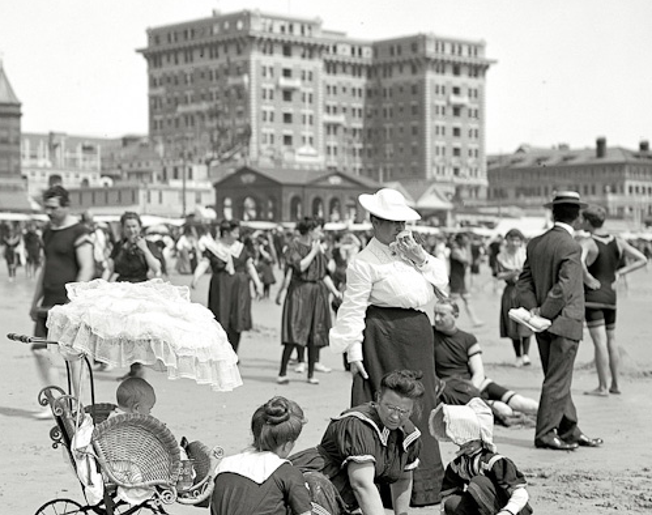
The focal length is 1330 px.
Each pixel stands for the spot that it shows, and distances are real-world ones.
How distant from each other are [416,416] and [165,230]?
139 ft

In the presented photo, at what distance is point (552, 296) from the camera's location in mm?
9055

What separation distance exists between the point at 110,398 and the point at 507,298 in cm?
395

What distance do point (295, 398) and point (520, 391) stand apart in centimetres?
254

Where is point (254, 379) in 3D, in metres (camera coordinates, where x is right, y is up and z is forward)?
(-0.74, -1.26, 13.71)

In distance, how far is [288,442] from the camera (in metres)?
5.64

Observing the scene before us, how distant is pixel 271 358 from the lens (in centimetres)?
1594

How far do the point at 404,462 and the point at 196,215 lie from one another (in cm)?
5026

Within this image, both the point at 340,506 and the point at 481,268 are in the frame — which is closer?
the point at 340,506

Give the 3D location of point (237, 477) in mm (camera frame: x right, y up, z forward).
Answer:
(-369, -916, 5509)

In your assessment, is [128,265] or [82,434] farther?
[128,265]

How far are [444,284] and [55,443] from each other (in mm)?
2194

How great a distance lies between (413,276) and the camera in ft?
21.7

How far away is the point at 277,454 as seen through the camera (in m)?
5.65

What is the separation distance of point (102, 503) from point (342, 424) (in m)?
1.16

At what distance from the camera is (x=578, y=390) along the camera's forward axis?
42.8ft

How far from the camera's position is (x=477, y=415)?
22.9 ft

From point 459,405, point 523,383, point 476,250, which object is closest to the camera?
point 459,405

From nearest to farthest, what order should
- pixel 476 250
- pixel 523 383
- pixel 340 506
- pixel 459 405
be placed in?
pixel 340 506 → pixel 459 405 → pixel 523 383 → pixel 476 250

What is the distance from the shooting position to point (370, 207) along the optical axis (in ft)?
22.2

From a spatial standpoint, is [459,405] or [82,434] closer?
[82,434]

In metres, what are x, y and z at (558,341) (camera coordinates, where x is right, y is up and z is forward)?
(1.53, -0.56, 9.04)

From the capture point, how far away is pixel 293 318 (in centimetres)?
1349
